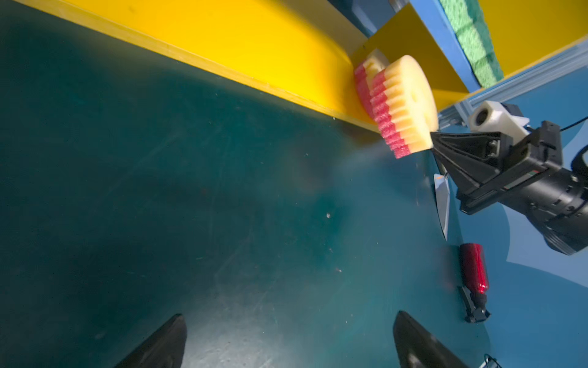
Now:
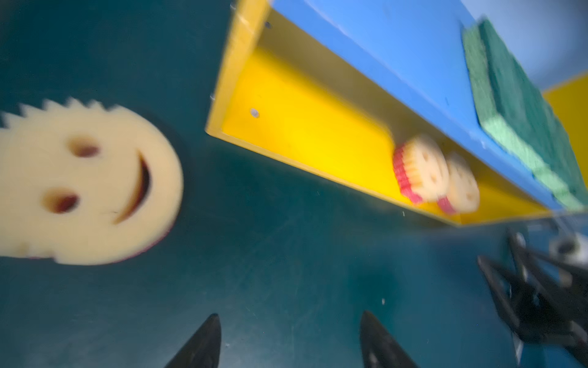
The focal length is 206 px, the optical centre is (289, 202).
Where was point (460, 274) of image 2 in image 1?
[395, 176]
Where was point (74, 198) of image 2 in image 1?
out of view
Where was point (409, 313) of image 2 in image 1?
[356, 223]
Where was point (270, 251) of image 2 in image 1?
[148, 183]
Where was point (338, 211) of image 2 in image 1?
[252, 119]
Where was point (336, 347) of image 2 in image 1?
[281, 281]
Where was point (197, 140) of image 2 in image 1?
out of view
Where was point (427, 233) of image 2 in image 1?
[361, 140]
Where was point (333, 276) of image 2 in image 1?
[261, 200]
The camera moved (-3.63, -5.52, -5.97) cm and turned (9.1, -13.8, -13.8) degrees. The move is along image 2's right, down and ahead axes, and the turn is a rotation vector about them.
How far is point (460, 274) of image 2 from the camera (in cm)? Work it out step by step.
Same point in image 1: (395, 176)
Lens distortion: small, but non-square pixels can throw off triangulation
Depth by eye ≈ 40.3 cm
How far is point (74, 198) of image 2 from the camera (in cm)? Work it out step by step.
Same point in image 1: out of view, so can't triangulate
Depth by eye ≈ 12.7 cm
